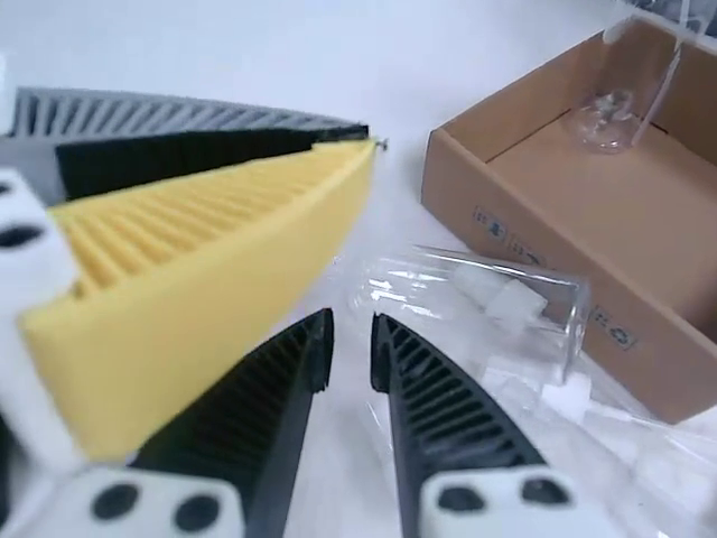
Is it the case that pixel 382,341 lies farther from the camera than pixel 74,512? yes
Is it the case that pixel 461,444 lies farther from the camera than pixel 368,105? no
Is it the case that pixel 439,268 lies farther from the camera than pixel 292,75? no
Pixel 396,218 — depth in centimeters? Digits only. 28.1
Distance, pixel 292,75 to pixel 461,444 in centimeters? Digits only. 32.7
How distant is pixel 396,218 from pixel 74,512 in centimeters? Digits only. 22.8
